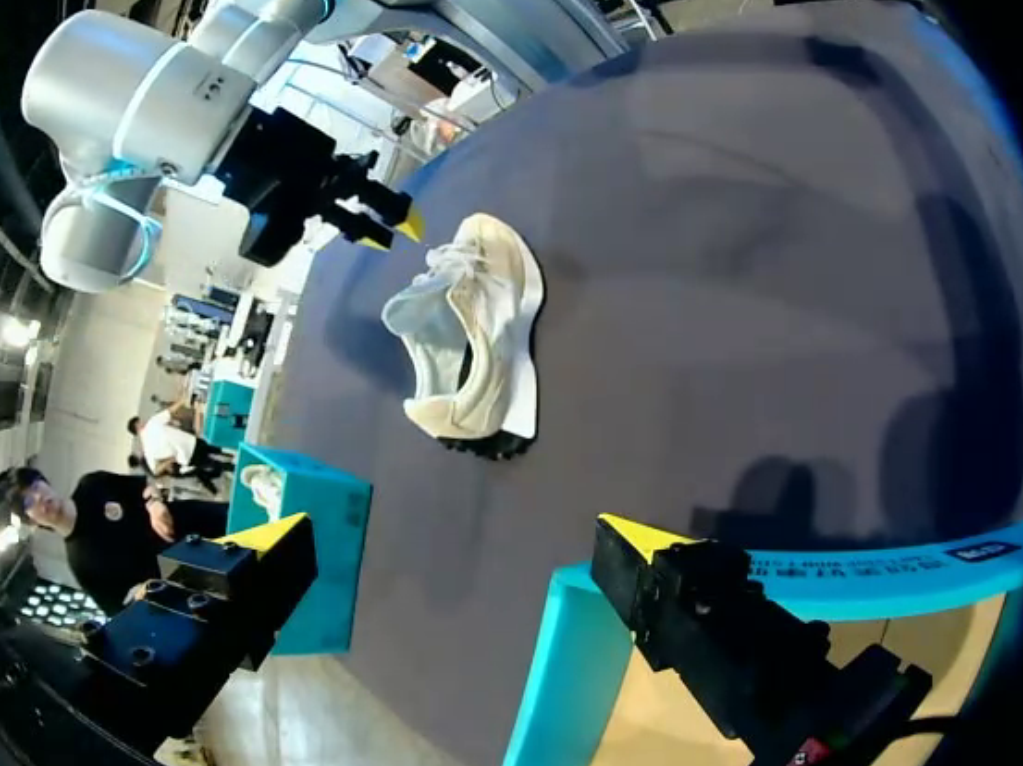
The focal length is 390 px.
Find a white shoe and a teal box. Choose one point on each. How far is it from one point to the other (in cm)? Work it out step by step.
White shoe: pixel (472, 308), depth ≈ 36.0 cm
Teal box: pixel (230, 400), depth ≈ 145.2 cm
Gap across the image ≈ 97.9 cm
Depth gap = 145.2 - 36.0 = 109.2 cm
Distance = √(gap across the image² + depth gap²) = √(97.9² + 109.2²) = 146.7 cm
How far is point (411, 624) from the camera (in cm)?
42.5
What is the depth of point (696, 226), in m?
0.293
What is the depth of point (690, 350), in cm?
27.8
